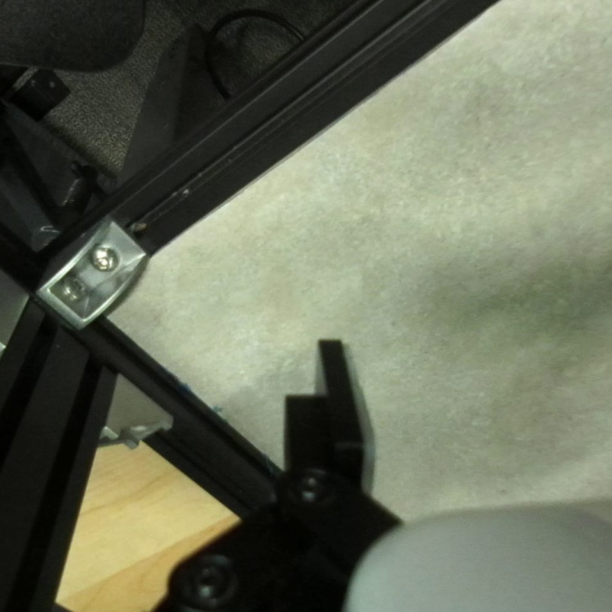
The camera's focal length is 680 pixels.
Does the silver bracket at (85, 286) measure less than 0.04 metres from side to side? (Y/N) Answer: Y
